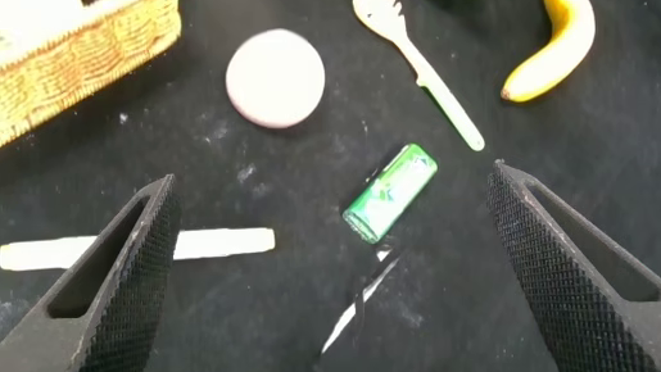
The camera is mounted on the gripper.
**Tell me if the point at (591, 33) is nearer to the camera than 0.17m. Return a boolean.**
false

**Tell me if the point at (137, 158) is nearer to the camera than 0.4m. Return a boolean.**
true

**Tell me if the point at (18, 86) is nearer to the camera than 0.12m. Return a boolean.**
false

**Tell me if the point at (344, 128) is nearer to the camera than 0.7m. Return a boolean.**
true

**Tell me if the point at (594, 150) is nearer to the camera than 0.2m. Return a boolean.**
false

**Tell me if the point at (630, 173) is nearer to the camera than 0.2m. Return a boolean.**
false

